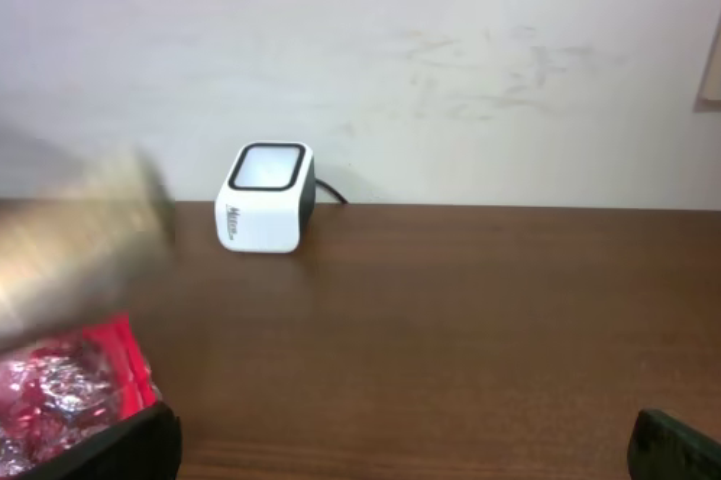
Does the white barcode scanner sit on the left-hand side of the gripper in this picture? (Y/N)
Y
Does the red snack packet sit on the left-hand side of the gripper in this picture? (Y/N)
Y
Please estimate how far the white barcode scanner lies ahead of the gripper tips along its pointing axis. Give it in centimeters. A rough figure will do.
That'd be 40 centimetres.
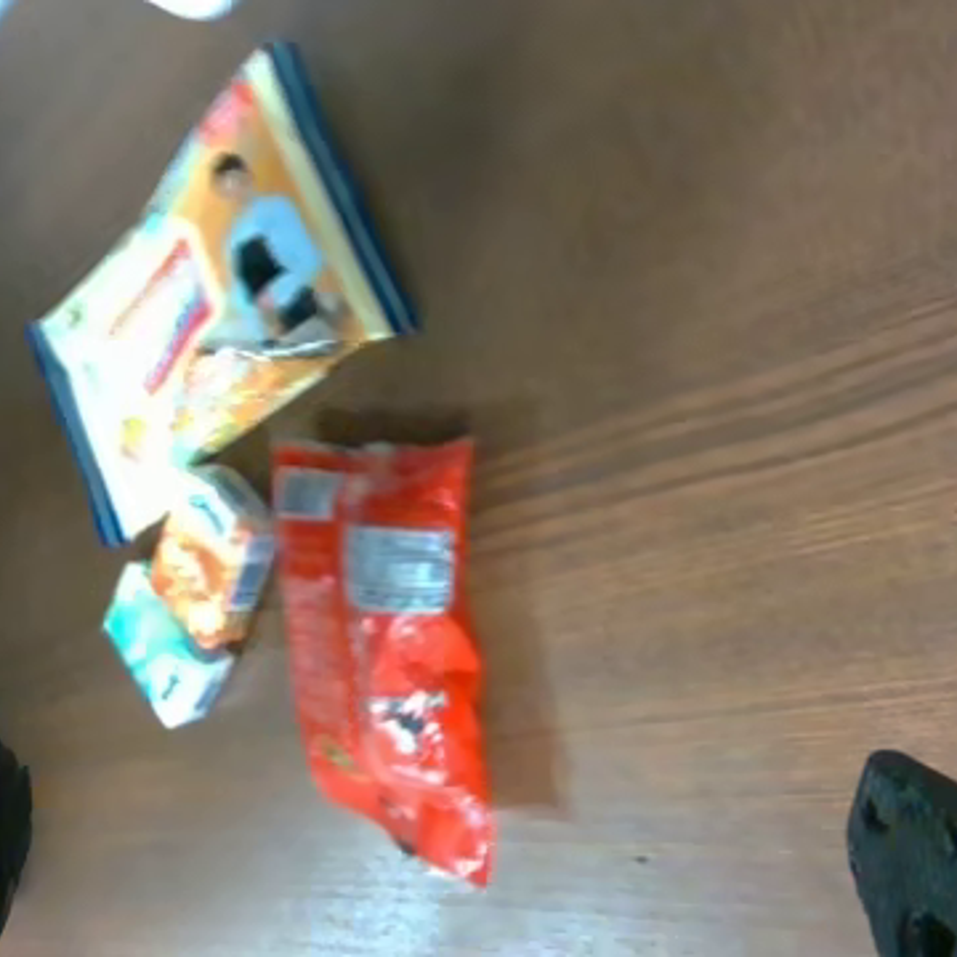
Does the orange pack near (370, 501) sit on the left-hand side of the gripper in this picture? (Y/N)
Y
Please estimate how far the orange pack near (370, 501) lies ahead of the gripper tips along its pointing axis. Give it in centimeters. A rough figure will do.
That'd be 22 centimetres.
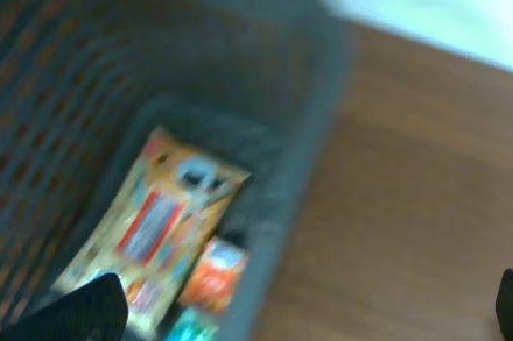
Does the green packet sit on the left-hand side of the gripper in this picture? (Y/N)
Y
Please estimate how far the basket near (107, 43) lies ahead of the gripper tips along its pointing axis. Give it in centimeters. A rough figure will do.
That'd be 34 centimetres.
